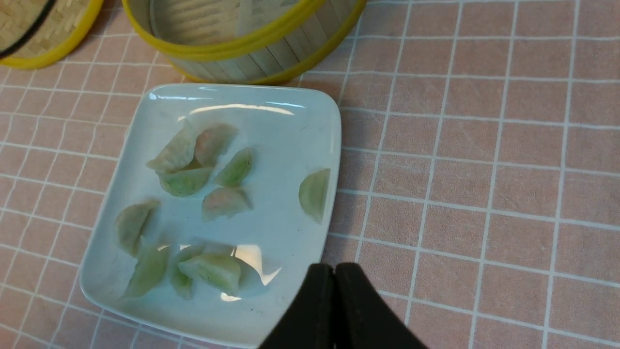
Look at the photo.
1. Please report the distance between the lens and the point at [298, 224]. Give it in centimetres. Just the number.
38.7
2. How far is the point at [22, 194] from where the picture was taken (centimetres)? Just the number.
51.6
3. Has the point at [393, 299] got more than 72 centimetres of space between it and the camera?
nope
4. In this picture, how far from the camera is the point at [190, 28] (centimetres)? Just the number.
47.5
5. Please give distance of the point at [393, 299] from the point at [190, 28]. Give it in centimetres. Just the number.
34.9
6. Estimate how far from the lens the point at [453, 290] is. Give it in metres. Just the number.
0.337
